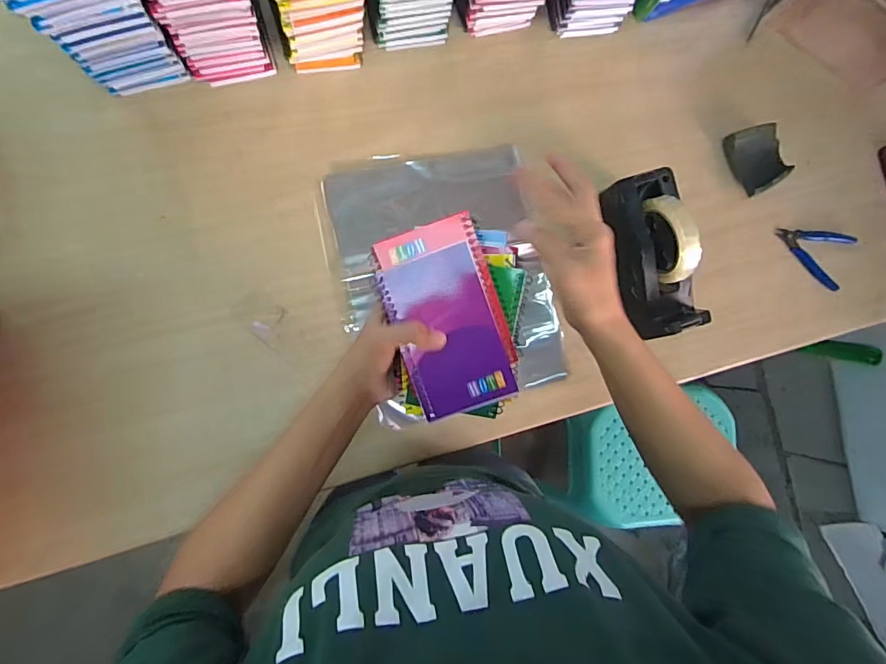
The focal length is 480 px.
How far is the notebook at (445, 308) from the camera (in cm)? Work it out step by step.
Endpoints: (428, 253), (484, 416)
True span ≈ 14.0 cm
Span in the image = √((484 - 428)² + (416 - 253)²) = 172 px
Distance = focal length · true span / span in the image = 480 · 14.0 / 172 = 39.1 cm
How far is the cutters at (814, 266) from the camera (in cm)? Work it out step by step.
Endpoints: (779, 239), (857, 239)
True span ≈ 11.3 cm
Span in the image = 857 - 779 = 78 px
Distance = focal length · true span / span in the image = 480 · 11.3 / 78 = 69.5 cm
